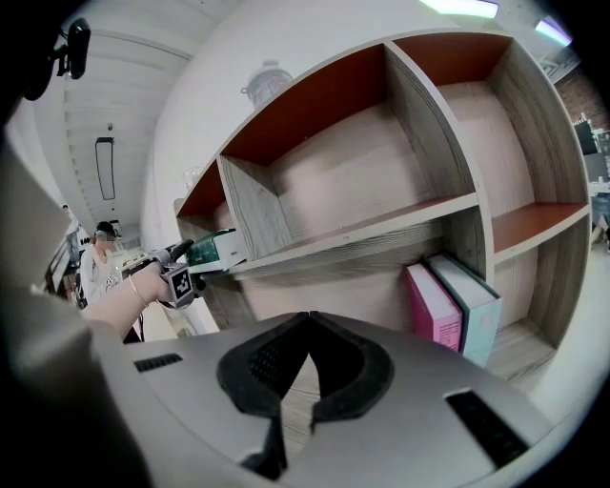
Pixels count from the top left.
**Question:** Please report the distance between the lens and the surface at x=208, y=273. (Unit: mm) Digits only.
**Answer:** 277

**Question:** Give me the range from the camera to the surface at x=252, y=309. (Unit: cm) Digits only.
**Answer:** 47.1

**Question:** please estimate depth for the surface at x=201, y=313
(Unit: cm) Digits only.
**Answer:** 81.4

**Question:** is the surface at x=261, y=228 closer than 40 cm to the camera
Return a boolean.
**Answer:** True

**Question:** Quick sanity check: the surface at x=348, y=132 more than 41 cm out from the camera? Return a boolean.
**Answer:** False

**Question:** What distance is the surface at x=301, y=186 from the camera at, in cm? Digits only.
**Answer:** 29.6

